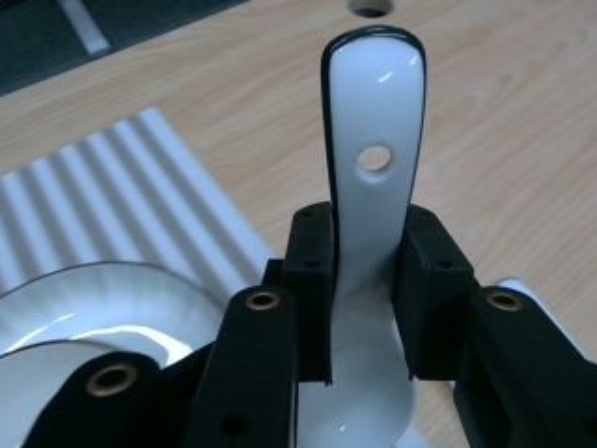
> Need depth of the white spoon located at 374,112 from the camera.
7.9 cm
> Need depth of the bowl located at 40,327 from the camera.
23.9 cm
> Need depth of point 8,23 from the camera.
145.6 cm
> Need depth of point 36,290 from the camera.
23.6 cm
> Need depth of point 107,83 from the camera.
38.2 cm
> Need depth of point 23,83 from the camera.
128.4 cm
